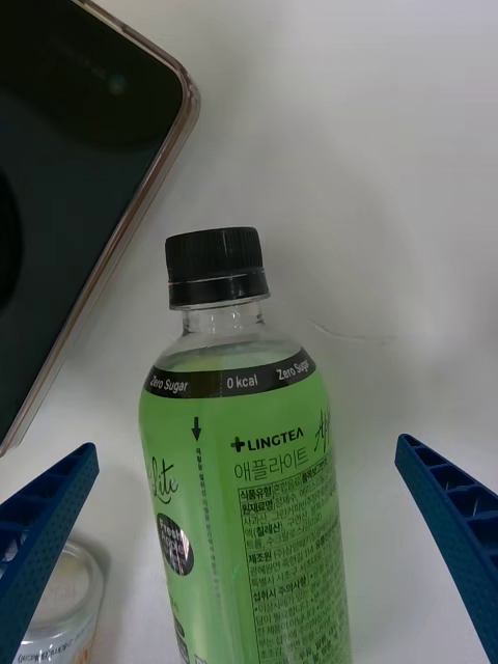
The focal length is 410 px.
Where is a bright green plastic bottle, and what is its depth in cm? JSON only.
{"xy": [244, 497], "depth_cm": 11.0}
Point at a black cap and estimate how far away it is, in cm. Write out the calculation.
Position in the image: (214, 267)
Opposite edges: (168, 273), (261, 262)
Size in the image = sqrt((261 - 168)^2 + (273 - 262)^2) = 94 px
True size ≈ 2.8 cm
Distance from the camera = focal length * true size / size in the image = 410 * 2.8 / 94 = 12.2 cm
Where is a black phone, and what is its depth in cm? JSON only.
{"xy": [61, 177], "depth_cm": 13.0}
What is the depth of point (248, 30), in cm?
14.5
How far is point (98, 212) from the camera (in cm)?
13.0
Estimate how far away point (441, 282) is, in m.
0.147
